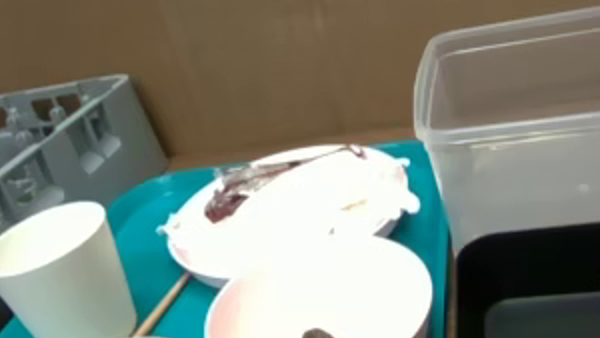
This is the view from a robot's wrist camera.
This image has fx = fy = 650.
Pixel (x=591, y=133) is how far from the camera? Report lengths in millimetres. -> I'd estimate 333 millimetres.
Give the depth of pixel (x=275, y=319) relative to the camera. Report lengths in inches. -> It's 14.8 inches away.
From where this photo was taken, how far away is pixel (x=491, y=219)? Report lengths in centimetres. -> 37.0 centimetres or so.
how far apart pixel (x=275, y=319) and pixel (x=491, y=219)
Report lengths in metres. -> 0.137 metres
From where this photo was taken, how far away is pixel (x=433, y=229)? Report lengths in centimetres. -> I'd estimate 45.1 centimetres.
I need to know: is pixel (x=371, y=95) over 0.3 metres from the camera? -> Yes.
